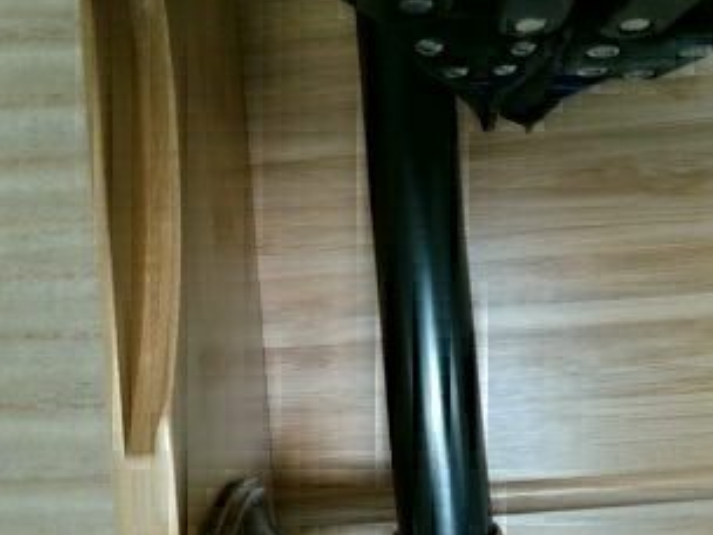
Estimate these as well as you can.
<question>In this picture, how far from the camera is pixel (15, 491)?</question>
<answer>about 22.9 cm</answer>
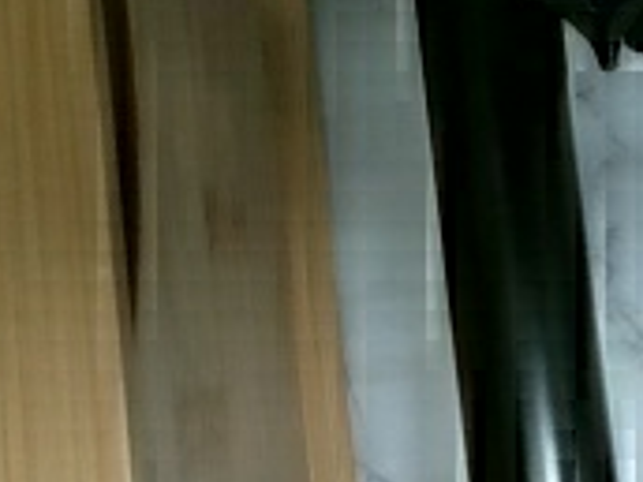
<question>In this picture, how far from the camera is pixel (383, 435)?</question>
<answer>about 24.8 cm</answer>
